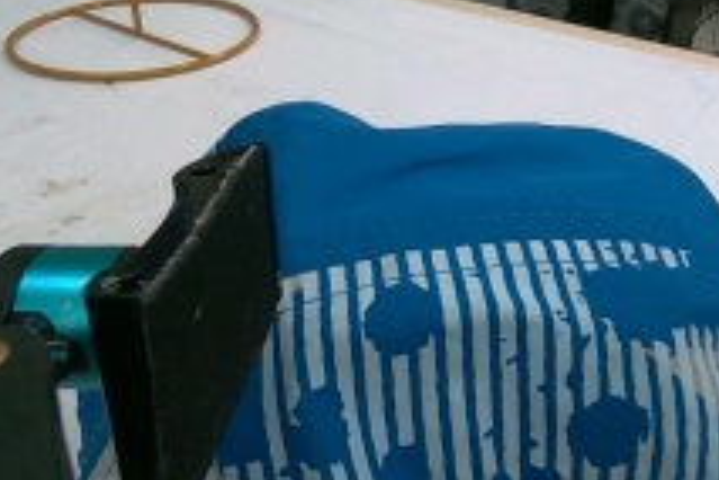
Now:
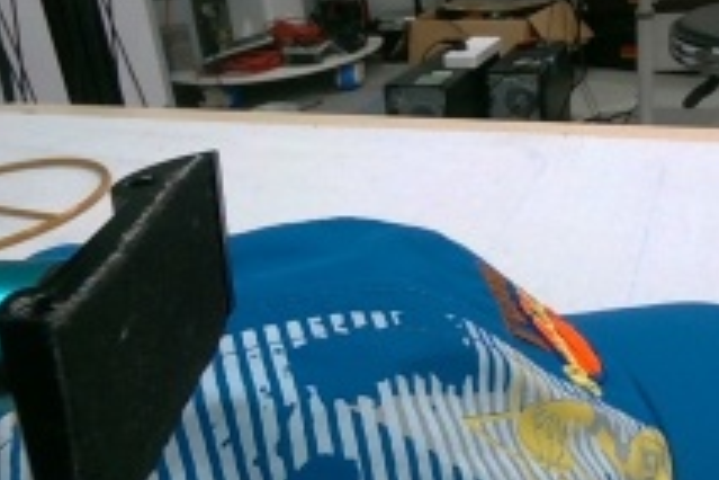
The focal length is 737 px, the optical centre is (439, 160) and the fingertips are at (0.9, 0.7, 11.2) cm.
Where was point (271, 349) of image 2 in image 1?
[563, 268]
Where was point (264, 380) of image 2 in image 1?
[559, 302]
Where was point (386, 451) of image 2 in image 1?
[679, 406]
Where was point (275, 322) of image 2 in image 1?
[564, 238]
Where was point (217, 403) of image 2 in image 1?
[511, 317]
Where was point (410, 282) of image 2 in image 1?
[689, 219]
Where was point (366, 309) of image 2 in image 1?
[655, 242]
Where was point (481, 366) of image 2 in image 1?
out of view
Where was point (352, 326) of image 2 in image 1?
[643, 259]
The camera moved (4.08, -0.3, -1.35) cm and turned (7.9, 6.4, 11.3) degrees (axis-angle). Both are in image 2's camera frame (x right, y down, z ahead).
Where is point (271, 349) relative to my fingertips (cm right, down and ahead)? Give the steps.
In image 1: (563, 268)
Lens distortion: small
With the camera's turn undone = (563, 268) rotated by (-7.9, -6.4, -11.3) degrees = (511, 353)
Parallax in x = 511 − 271 = 240 px
Pixels from centre = 511 − 439 = 72 px
Depth = (focal length × move right − pixels from centre × move ahead) / parallax = (737 × 4.08 − 72 × (-1.35)) / 240 = (3006.96 − (-97.2)) / 240 = 3104.16 / 240 = 12.9 cm
Right of the camera = (x − centre x) × depth / focal length = (271 − 439) × 12.9 / 737 = -2.9 cm
Down from the camera = (y − centre y) × depth / focal length = (349 − 160) × 12.9 / 737 = 3.3 cm
From the fingertips = (right, down, depth) − fingertips = (-2.9, 3.3, 12.9) − (0.9, 0.7, 11.2) = (-3.8, 2.6, 1.7) cm
If I closed now, would that point be between the fingertips? no
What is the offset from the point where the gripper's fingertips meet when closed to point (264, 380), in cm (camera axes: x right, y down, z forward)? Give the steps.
In image 1: (559, 302)
Lens distortion: small
With the camera's turn undone = (559, 302) rotated by (-7.9, -6.4, -11.3) degrees = (515, 388)
Parallax in x = 515 − 264 = 251 px
Pixels from centre = 515 − 439 = 76 px
Depth = (focal length × move right − pixels from centre × move ahead) / parallax = (737 × 4.08 − 76 × (-1.35)) / 251 = (3006.96 − (-102.6)) / 251 = 3109.56 / 251 = 12.4 cm
Right of the camera = (x − centre x) × depth / focal length = (264 − 439) × 12.4 / 737 = -2.9 cm
Down from the camera = (y − centre y) × depth / focal length = (380 − 160) × 12.4 / 737 = 3.7 cm
From the fingertips = (right, down, depth) − fingertips = (-2.9, 3.7, 12.4) − (0.9, 0.7, 11.2) = (-3.8, 3.0, 1.2) cm
If I closed now, would that point be between the fingertips? no
